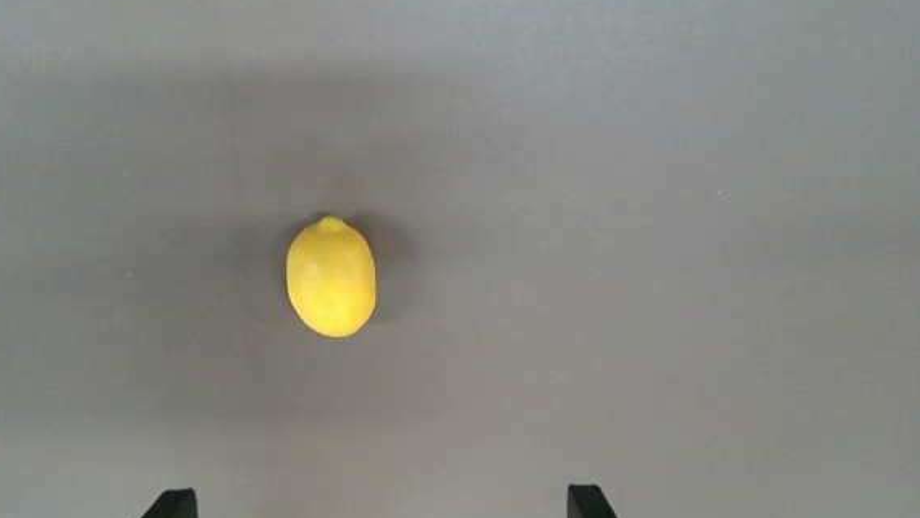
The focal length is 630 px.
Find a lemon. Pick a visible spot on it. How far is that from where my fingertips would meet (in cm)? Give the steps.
Where the fingertips would meet: pixel (383, 497), depth: about 16.4 cm
Lemon: pixel (332, 274), depth: about 43.2 cm
Forward = object depth - fingertip depth = 43.2 - 16.4 = 26.8 cm
Right of the fingertips: about -5.3 cm
Down from the fingertips: about -5.6 cm
Total distance = sqrt(forward^2 + right^2 + down^2) = sqrt(26.8^2 + (-5.3)^2 + (-5.6)^2) = 27.9 cm
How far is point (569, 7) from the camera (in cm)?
42.2
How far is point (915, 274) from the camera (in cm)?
48.9
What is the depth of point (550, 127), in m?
0.45
